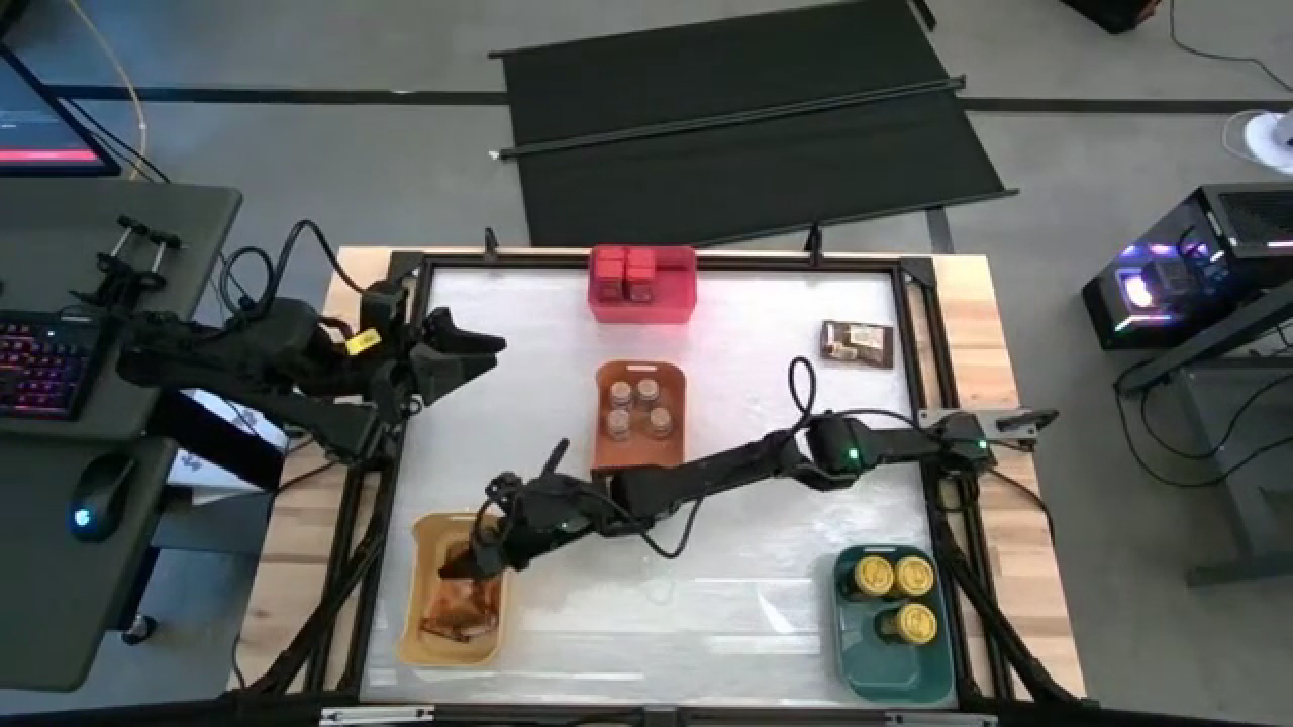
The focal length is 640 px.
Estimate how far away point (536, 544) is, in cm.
77.1
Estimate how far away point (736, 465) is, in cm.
74.6
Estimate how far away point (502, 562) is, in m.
0.710
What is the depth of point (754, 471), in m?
0.738
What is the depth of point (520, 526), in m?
0.776
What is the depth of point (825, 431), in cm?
78.2
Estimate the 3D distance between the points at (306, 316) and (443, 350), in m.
0.139
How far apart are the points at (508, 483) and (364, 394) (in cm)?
20.2
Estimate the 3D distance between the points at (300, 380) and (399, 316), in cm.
11.8
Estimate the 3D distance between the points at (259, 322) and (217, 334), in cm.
16.1
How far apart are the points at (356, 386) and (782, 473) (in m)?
0.469
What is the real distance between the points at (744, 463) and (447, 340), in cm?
35.8
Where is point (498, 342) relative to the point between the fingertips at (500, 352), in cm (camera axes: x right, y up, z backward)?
-0.6, 1.1, -1.6
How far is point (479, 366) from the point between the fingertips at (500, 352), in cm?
3.0
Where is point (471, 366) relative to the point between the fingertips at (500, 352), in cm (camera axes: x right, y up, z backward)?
-2.2, -1.4, 2.4
